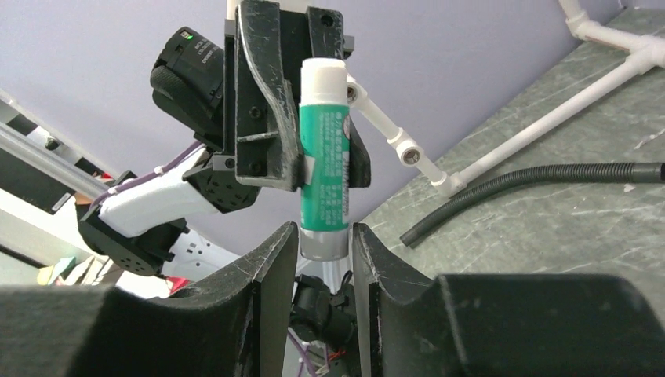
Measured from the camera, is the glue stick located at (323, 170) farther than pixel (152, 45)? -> No
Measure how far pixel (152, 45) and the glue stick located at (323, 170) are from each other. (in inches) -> 26.7 inches
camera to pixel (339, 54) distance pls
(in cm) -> 19.0 centimetres
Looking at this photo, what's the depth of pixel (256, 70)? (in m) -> 0.165 metres
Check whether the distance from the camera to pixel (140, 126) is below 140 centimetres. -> Yes
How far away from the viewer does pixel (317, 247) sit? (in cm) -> 13.2 centimetres
